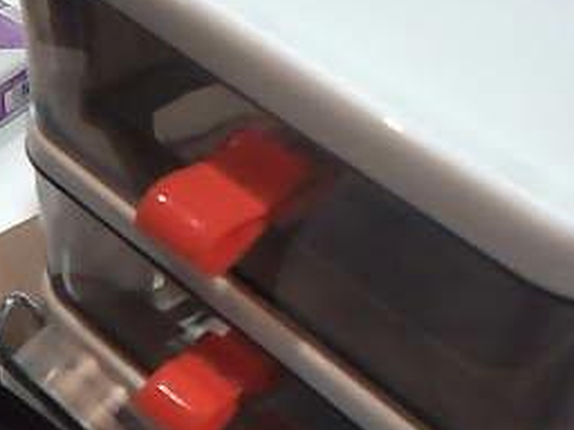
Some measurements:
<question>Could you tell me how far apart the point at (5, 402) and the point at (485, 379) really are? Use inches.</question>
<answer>4.6 inches</answer>
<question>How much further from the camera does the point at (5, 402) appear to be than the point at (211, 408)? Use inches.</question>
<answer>1.9 inches</answer>
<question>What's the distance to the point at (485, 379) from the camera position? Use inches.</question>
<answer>5.6 inches</answer>
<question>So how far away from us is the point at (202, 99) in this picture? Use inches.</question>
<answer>6.3 inches</answer>
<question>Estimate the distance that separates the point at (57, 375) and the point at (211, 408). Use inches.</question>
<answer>2.6 inches</answer>
